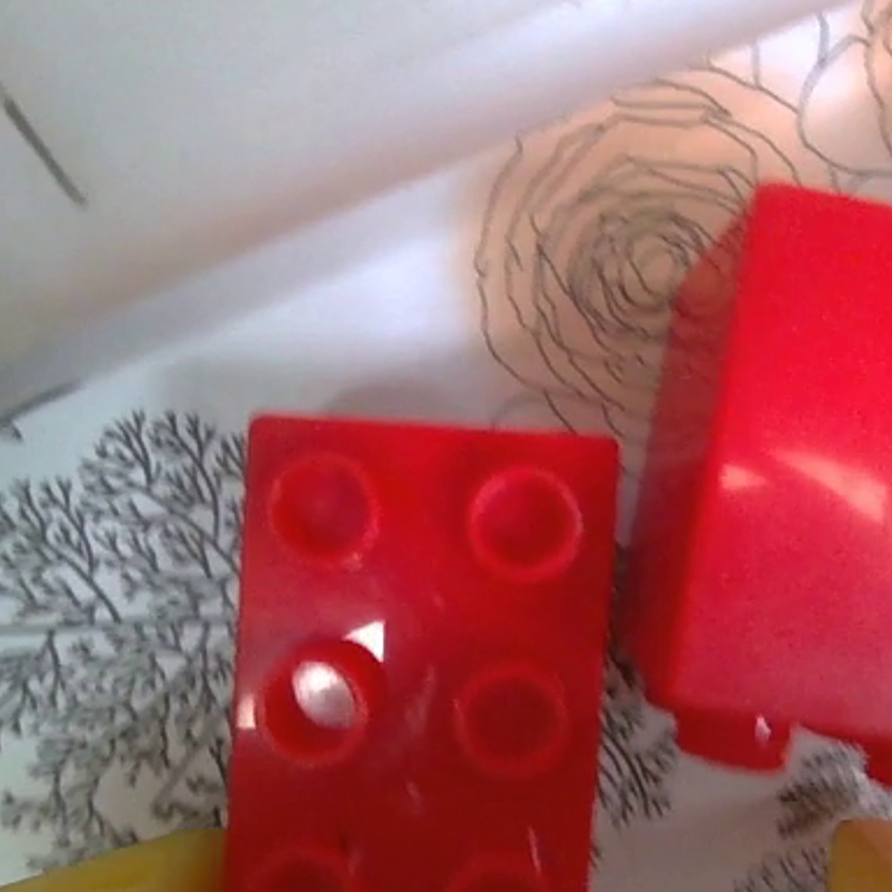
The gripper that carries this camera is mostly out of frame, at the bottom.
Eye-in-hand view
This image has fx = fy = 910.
Input: I want to know the distance between the gripper fingertips and the long red brick seen at (419, 744). Tell me briefly.
Output: About 27 mm straight-line.
